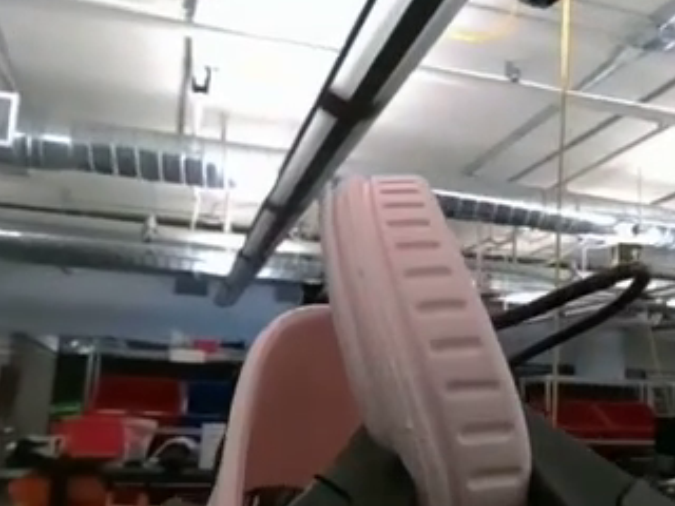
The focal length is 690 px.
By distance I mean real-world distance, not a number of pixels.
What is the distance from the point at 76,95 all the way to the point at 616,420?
4.073 meters

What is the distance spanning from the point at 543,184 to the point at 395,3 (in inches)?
128.51

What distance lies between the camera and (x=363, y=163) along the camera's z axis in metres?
4.421

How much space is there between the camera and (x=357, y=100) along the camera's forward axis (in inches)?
79.40

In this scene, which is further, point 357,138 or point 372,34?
point 357,138

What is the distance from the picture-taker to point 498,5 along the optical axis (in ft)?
9.696

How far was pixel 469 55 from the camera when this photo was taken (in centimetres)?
330.4

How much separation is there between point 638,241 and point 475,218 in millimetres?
1261

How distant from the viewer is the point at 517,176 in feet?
14.945

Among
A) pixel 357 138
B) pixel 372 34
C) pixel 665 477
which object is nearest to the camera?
pixel 372 34

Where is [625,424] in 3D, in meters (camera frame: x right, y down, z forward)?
(2.071, 1.233, 4.667)

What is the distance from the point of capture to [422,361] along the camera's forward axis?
0.081 metres

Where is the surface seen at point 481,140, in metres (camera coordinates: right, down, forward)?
(0.870, -0.668, 4.072)

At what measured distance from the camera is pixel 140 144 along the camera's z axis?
12.451 feet

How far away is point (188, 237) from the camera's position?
482.2 cm

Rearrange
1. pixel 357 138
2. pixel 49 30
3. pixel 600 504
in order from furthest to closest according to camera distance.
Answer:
pixel 49 30 > pixel 357 138 > pixel 600 504

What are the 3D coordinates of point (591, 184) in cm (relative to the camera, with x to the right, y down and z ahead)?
(174.9, -46.7, 460.1)

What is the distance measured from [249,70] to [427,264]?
3476 mm

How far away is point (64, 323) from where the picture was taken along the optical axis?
5128mm

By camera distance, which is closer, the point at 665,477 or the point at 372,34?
the point at 372,34

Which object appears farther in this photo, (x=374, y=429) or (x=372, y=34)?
(x=372, y=34)

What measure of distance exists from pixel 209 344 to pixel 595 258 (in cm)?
295.6

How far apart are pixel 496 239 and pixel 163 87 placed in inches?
107.12
